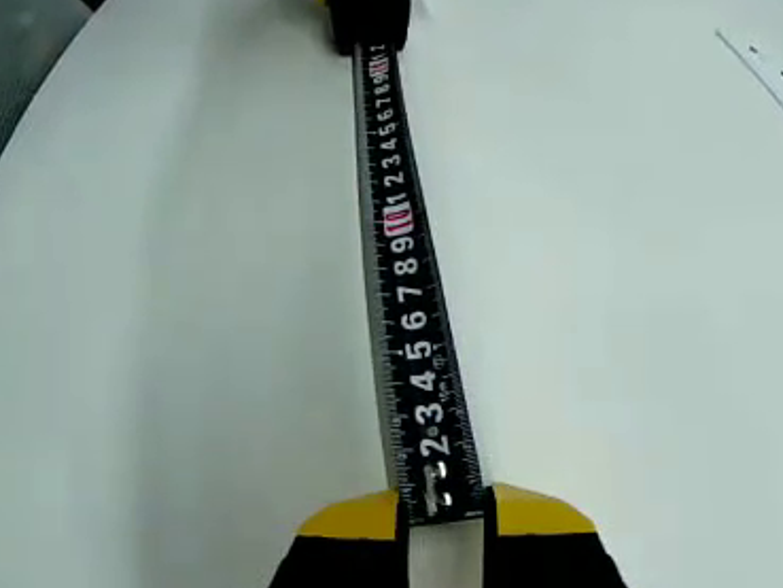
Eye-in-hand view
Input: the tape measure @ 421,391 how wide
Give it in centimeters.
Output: approx. 2.5 centimeters
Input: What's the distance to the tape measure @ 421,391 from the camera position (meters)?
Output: approx. 0.130 meters
